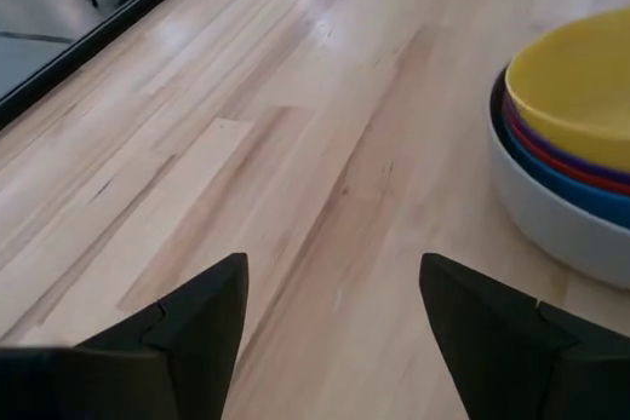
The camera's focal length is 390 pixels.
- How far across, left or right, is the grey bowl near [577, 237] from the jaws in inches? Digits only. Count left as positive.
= -4.2
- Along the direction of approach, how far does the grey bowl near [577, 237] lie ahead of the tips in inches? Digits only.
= 2.1
